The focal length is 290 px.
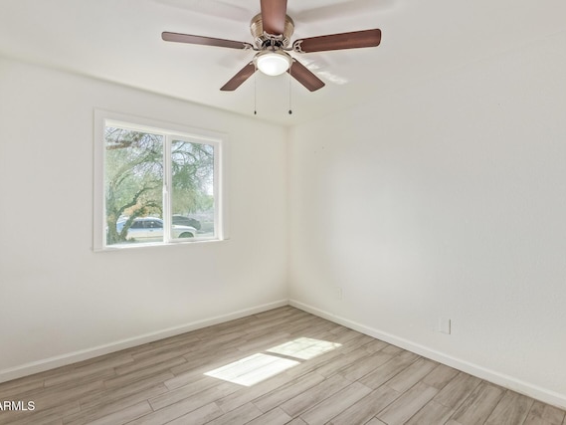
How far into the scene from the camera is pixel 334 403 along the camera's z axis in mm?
1995

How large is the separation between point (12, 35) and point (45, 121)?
63 centimetres

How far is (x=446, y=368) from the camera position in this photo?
2.41m

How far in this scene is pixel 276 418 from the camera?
1844mm

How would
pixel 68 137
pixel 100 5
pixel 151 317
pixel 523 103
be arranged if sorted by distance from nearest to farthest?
pixel 100 5 → pixel 523 103 → pixel 68 137 → pixel 151 317

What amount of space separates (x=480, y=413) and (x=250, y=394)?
153cm

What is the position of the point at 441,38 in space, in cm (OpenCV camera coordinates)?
(107, -118, 197)

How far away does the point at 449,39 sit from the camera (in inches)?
78.1

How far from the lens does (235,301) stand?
139 inches

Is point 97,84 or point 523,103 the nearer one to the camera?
point 523,103

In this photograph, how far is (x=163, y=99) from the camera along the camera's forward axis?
117 inches

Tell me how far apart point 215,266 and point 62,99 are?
6.94 ft

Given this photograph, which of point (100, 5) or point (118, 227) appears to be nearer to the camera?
point (100, 5)

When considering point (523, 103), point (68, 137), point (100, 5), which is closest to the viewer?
point (100, 5)

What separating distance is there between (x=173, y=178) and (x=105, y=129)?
75cm

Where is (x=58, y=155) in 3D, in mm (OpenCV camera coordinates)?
(-1876, -473, 2427)

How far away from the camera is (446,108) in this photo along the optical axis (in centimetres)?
248

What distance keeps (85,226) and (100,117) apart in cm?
98

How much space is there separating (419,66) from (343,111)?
105 centimetres

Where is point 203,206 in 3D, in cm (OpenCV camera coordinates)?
(-92, -7, 337)

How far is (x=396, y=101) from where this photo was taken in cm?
282

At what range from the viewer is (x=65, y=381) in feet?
7.29

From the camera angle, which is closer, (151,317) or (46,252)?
(46,252)
